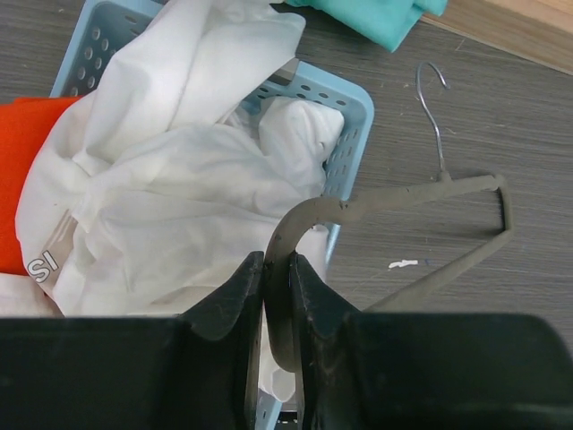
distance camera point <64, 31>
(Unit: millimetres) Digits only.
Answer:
300
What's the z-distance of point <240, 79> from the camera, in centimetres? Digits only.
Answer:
23.8
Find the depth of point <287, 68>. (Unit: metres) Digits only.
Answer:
0.248
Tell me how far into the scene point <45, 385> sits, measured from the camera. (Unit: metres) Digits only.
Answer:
0.030
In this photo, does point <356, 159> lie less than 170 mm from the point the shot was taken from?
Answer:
no
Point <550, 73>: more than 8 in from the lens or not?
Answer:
yes
